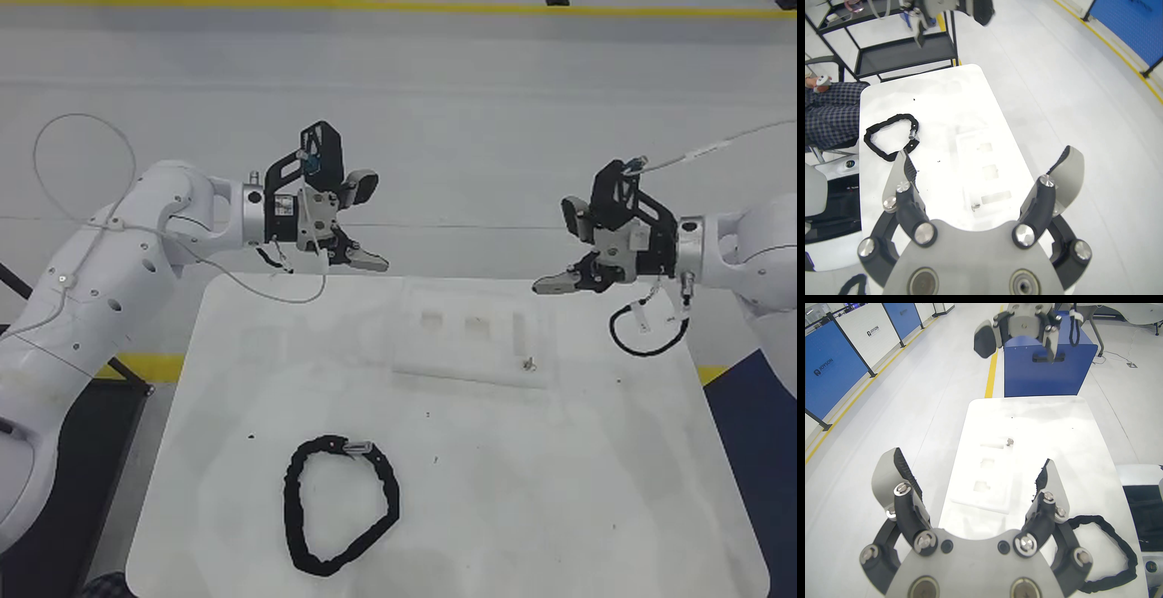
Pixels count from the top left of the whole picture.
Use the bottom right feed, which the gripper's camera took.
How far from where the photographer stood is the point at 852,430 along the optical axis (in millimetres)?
1831

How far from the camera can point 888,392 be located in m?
2.218

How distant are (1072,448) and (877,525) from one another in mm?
1477

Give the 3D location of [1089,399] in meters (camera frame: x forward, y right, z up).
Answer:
(1.451, 1.292, 0.607)

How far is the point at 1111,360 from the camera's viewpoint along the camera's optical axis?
69.41 inches

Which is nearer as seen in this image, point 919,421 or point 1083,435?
point 1083,435

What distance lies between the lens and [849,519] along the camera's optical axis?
1.135 m

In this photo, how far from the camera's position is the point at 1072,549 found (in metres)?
0.061

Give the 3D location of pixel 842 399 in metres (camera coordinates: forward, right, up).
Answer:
(2.275, -2.460, 0.977)

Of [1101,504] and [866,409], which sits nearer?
[1101,504]

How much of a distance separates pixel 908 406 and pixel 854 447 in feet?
2.837

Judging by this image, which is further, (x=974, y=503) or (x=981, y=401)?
(x=981, y=401)

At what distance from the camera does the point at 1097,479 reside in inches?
17.07

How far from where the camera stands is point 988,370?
2.042 meters

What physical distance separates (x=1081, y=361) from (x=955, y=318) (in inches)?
207.52

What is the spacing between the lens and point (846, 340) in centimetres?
211.3

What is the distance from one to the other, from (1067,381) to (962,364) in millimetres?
2143

